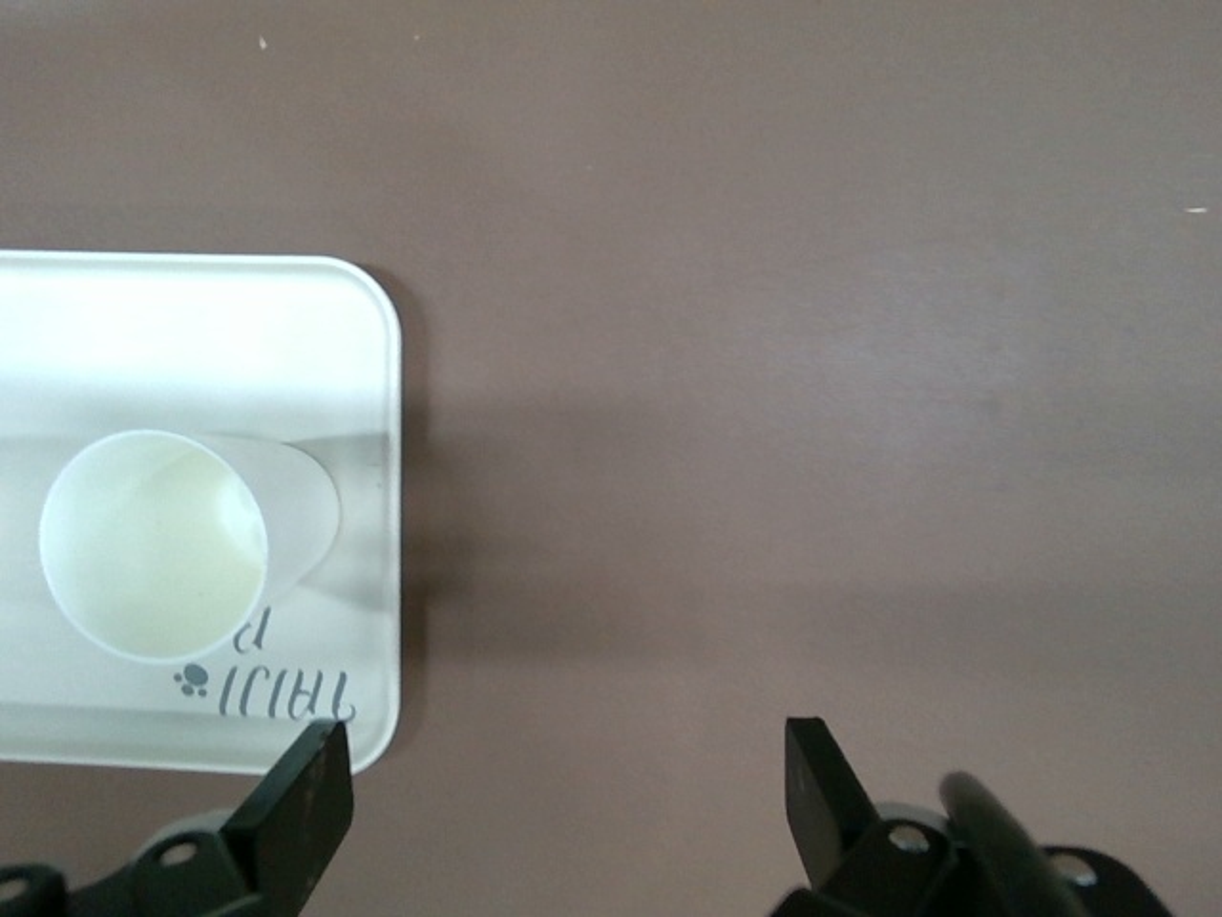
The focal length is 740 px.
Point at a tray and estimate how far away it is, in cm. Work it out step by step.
Pixel: (235, 344)
Opposite edges: (200, 256), (200, 768)
Size in the image = 768 - 256 = 512 px
Real size: about 22.2 cm
Depth = focal length * real size / size in the image = 740 * 22.2 / 512 = 32.1 cm
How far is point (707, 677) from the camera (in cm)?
31.8
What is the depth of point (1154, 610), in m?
0.306
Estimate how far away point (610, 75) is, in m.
0.298
